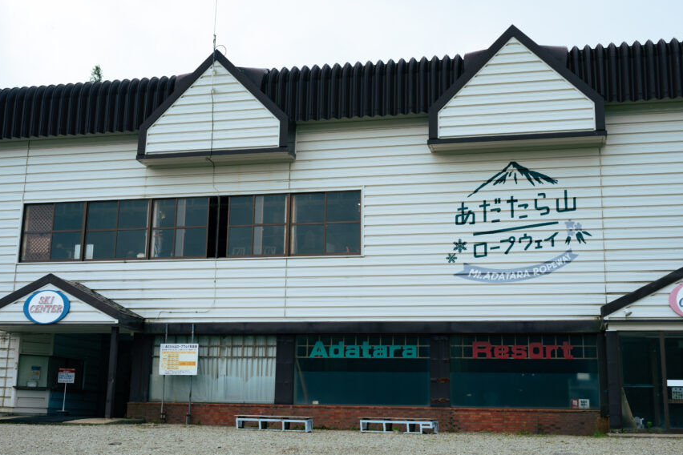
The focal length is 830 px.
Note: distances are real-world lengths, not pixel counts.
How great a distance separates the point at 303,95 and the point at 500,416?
9425 mm

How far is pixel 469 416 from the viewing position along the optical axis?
1974cm

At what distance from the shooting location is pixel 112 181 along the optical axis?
75.3 feet

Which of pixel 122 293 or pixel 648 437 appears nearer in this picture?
pixel 648 437

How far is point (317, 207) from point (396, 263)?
2625 mm

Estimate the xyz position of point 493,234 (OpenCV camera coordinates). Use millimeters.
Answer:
(3714, 165, 20444)

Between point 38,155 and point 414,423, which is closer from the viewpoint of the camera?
point 414,423

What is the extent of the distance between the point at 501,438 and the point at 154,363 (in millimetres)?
9231

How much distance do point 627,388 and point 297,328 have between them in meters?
7.85

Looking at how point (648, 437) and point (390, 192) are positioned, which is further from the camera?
point (390, 192)

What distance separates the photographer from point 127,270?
878 inches

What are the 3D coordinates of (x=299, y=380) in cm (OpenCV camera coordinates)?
(-106, 385, 2092)

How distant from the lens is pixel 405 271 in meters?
20.7

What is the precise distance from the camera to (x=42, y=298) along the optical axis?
69.7 ft

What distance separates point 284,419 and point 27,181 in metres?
10.3

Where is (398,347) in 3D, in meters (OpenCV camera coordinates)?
(1.39, 2.94, 20.52)

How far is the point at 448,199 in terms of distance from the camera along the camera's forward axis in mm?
20859

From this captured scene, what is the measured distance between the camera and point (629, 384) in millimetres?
18809

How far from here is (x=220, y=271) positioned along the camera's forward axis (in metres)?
21.8

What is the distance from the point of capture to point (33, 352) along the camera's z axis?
2315 centimetres

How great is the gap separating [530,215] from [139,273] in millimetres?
10320
